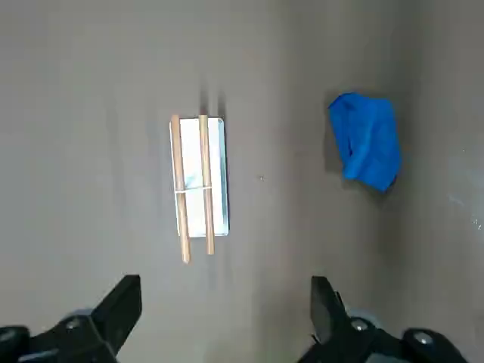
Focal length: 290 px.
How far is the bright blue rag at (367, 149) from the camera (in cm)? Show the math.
True size ≈ 18.7 cm
Opposite edges: (358, 93), (373, 187)
Size in pixels = √((373 − 358)² + (187 − 93)²) = 95 px
Distance from the camera = focal length × true size / size in pixels = 290 × 18.7 / 95 = 57.1 cm
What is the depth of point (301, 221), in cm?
60.9
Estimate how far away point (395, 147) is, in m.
0.579
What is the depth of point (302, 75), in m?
0.562
